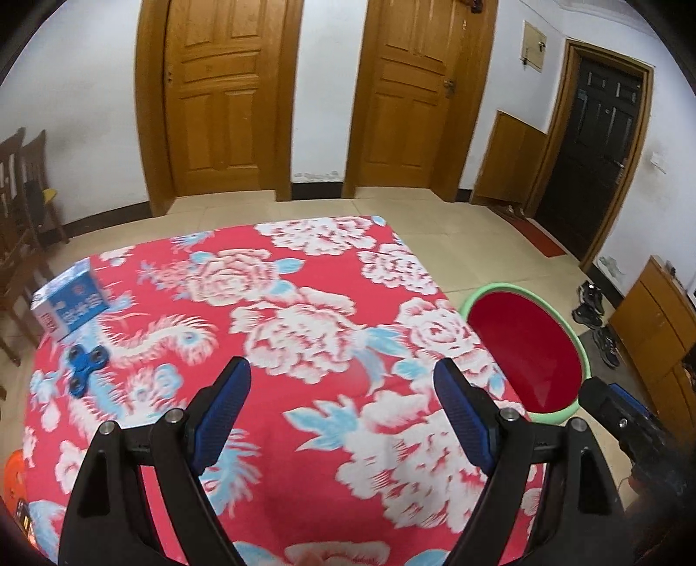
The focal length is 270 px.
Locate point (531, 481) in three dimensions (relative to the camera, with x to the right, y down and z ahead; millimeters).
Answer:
(170, 176, 150)

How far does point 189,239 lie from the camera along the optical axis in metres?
0.363

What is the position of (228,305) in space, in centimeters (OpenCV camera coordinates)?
(-13.0, 2.0, 27.8)

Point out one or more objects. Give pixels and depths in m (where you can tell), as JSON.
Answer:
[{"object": "flowered cloth", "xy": [305, 314], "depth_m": 0.282}, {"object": "worktop", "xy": [305, 279], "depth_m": 0.322}, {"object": "blue box", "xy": [70, 305]}]

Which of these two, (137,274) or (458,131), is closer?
(137,274)

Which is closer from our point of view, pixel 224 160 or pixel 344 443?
pixel 344 443

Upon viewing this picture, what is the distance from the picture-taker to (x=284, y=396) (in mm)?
211

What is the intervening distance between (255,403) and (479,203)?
8.041ft

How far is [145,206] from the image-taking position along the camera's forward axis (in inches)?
53.92

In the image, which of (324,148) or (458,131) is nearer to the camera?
(324,148)

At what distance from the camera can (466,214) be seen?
189.8 centimetres

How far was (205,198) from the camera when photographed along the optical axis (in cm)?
164.4

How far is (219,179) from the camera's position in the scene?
64.88 inches

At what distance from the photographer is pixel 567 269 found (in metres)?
1.556

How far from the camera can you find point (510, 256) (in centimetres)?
153.1

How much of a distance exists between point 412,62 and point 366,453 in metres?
2.146

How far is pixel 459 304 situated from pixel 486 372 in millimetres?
970

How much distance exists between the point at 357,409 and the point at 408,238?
1398 mm
